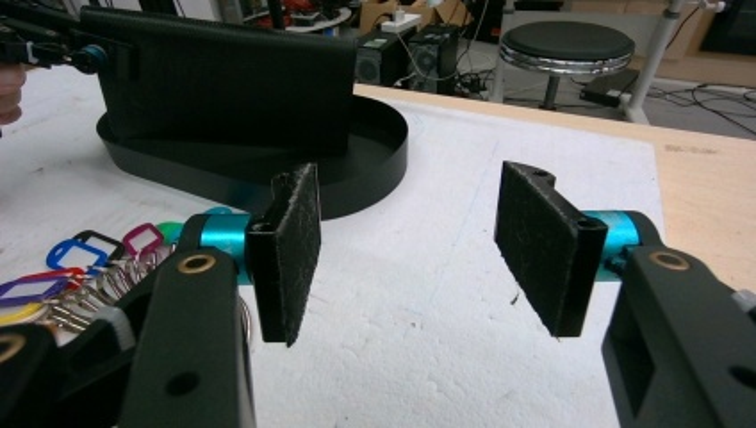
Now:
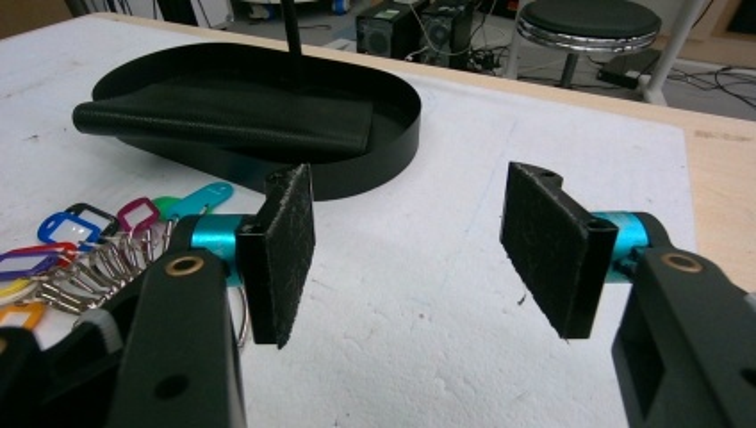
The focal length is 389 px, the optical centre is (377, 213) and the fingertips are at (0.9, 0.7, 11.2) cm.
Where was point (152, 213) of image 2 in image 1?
[156, 237]
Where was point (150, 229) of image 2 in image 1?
[155, 252]
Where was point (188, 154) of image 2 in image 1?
[188, 180]
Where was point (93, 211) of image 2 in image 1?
[100, 237]
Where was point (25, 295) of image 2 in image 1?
[37, 318]
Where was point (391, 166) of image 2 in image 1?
[381, 187]
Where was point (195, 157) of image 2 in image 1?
[195, 183]
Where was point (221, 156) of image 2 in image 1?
[221, 181]
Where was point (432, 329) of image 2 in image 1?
[423, 336]
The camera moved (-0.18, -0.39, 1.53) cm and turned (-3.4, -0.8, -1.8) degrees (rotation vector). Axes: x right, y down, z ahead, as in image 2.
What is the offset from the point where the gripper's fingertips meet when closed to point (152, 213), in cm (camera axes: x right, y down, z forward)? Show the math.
Same point in image 1: (156, 237)
Lens distortion: small
With the camera's turn undone = (156, 237) rotated by (3.4, 0.8, 1.8) degrees = (163, 207)
Parallax in x = 163 − 152 = 11 px
Pixels from centre = 163 − 377 = -214 px
Depth = (focal length × move right − pixels from centre × move ahead) ÷ parallax = (389 × (-0.18) − (-214) × 1.53) ÷ 11 = (-70.02 − (-327.42)) ÷ 11 = 257.4 ÷ 11 = 23.4 cm
Right of the camera ≈ -13.7 cm
Down from the camera ≈ 0.0 cm
Offset = (right, down, depth) − fingertips = (-13.7, 0.0, 23.4) − (0.9, 0.7, 11.2) = (-14.6, -0.7, 12.2) cm
Would the fingertips close on that exact spot? no
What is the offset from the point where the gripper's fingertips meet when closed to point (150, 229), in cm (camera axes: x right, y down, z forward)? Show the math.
Same point in image 1: (155, 252)
Lens distortion: small
With the camera's turn undone = (155, 252) rotated by (3.4, 0.8, 1.8) degrees = (162, 222)
Parallax in x = 162 − 150 = 12 px
Pixels from centre = 162 − 377 = -215 px
Depth = (focal length × move right − pixels from centre × move ahead) ÷ parallax = (389 × (-0.18) − (-215) × 1.53) ÷ 12 = (-70.02 − (-328.95)) ÷ 12 = 258.93 ÷ 12 = 21.6 cm
Right of the camera = (x − centre x) × depth ÷ focal length = (150 − 377) × 21.6 ÷ 389 = -12.6 cm
Down from the camera = (y − centre y) × depth ÷ focal length = (229 − 213) × 21.6 ÷ 389 = 0.9 cm
Offset = (right, down, depth) − fingertips = (-12.6, 0.9, 21.6) − (0.9, 0.7, 11.2) = (-13.5, 0.2, 10.4) cm
Would the fingertips close on that exact spot? no
